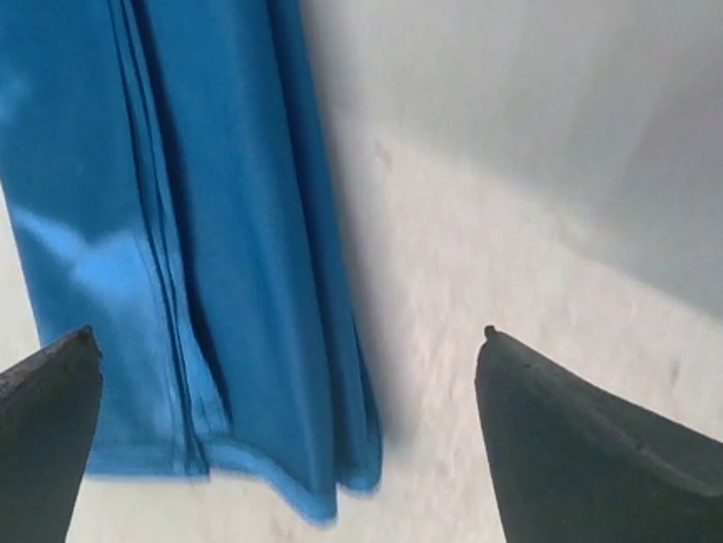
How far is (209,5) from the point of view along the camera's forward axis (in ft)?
0.64

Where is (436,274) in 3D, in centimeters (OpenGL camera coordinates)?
(2.0, -0.1, -19.7)

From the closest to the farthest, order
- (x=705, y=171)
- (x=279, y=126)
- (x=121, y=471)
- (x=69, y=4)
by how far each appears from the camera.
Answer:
(x=705, y=171) → (x=279, y=126) → (x=69, y=4) → (x=121, y=471)

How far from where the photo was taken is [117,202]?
24.4 cm

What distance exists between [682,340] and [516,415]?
6.2 cm

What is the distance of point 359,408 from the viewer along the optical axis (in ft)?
0.68

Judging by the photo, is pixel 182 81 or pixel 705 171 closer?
pixel 705 171

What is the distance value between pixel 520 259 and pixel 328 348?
59 millimetres

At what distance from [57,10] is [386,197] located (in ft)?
0.47

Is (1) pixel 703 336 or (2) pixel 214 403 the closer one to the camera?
(1) pixel 703 336

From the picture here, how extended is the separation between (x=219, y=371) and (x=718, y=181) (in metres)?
0.16

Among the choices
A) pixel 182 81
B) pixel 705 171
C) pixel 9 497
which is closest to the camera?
pixel 9 497

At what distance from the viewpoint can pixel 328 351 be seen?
0.20m

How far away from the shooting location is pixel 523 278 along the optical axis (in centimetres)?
18.5

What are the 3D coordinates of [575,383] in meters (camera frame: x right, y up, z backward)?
(0.034, -0.018, -0.118)

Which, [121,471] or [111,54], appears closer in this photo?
[111,54]

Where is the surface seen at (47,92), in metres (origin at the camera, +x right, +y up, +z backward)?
(-0.116, 0.066, -0.254)

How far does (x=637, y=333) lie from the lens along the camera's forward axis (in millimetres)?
173

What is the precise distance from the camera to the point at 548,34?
0.560 feet

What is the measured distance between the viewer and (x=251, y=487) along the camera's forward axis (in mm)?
251

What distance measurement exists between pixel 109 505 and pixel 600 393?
247 mm

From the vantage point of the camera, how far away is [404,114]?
0.19 m

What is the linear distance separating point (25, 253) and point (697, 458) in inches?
10.14
